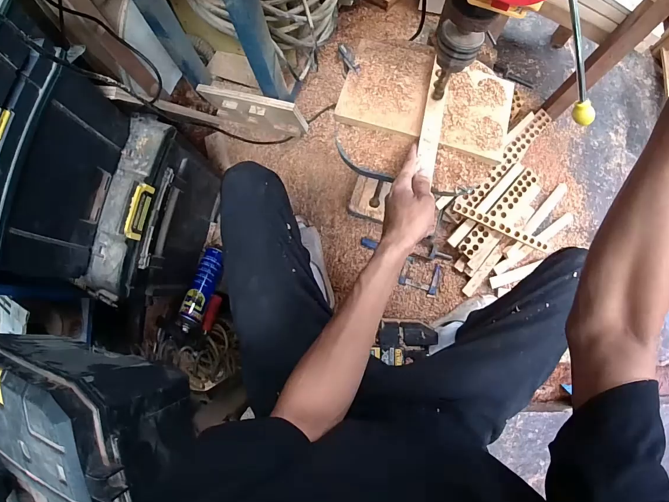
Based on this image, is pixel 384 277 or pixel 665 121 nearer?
pixel 665 121

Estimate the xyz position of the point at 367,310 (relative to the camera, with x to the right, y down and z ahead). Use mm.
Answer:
(34, 65, 393)

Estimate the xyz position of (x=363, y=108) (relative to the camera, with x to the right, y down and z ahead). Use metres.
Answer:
(0.036, -0.202, 0.489)

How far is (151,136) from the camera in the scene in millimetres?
574

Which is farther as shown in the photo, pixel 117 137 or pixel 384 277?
pixel 117 137

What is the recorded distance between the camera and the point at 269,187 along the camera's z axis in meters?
0.503

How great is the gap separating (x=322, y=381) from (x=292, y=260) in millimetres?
195

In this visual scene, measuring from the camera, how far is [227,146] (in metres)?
0.966

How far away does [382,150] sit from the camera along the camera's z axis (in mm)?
503

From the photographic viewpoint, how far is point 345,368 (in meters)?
0.375

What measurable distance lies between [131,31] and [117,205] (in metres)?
0.547

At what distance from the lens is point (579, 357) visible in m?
0.236

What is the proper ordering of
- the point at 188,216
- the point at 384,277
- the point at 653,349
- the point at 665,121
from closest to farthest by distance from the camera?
the point at 665,121
the point at 653,349
the point at 384,277
the point at 188,216

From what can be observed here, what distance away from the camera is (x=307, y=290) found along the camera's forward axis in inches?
20.40

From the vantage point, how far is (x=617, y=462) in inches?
5.87

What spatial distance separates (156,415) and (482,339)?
45.2 cm

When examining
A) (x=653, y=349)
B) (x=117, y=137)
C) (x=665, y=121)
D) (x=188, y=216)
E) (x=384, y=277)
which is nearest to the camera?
(x=665, y=121)

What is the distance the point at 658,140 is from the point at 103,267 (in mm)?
759

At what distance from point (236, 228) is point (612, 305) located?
1.446 ft

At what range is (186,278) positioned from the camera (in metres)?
0.827

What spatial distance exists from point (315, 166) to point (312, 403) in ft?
2.299

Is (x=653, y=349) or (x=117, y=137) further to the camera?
(x=117, y=137)

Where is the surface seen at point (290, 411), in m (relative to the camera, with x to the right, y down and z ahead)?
(-0.053, 0.167, 0.350)
